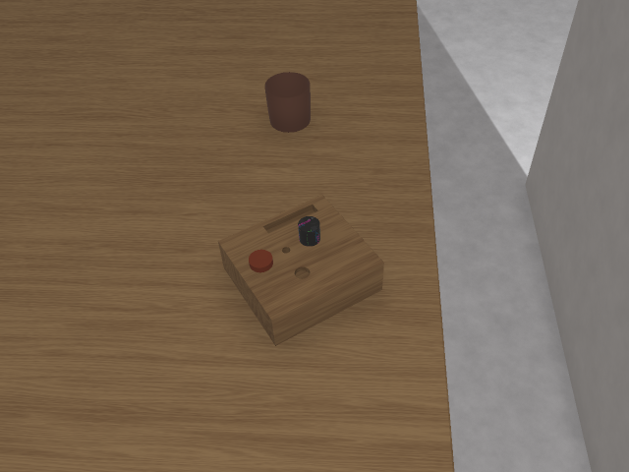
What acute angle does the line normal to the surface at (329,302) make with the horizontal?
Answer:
0 degrees
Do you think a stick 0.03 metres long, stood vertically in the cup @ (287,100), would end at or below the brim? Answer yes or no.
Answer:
yes
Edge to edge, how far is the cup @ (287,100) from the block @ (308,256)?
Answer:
0.19 metres
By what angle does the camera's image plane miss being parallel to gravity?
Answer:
47 degrees
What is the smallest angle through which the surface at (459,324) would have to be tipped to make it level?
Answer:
0 degrees
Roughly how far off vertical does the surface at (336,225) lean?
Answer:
90 degrees
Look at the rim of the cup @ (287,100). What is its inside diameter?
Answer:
0.06 metres
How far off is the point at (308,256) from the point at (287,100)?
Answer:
0.28 metres
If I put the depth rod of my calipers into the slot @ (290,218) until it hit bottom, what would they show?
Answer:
0.01 metres
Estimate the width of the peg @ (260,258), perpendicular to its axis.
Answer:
0.03 metres
